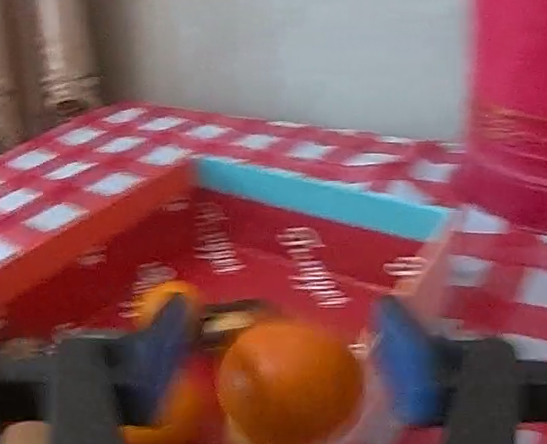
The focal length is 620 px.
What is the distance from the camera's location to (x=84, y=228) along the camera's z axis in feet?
0.972

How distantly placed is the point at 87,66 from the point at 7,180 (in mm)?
225

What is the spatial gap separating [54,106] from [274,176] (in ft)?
1.351

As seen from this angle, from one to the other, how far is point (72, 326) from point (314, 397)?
0.190 m

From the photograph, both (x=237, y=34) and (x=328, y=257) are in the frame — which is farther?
(x=237, y=34)

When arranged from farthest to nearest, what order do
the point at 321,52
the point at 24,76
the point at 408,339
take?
1. the point at 24,76
2. the point at 321,52
3. the point at 408,339

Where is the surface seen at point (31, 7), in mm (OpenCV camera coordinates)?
(-260, -224, 611)

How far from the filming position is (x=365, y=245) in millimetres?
315

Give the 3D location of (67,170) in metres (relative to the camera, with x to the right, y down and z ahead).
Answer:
(-0.163, -0.039, 0.480)

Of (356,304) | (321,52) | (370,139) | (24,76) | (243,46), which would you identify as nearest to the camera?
(356,304)

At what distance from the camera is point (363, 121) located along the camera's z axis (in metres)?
0.552

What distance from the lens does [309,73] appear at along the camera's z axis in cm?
56.0

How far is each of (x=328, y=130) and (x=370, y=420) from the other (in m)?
0.327

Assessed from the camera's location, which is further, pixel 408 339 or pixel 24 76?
pixel 24 76

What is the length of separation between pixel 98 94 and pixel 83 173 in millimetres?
234

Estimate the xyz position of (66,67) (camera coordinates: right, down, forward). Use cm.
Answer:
(-22.2, -16.1, 63.4)

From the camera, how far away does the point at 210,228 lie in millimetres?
368

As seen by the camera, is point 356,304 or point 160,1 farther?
point 160,1

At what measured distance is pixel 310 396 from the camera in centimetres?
13.9

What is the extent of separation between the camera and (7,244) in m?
0.380

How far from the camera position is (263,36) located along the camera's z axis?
1.864 feet

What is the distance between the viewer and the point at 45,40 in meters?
0.621

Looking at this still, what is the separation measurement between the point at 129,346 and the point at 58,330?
21.5 cm
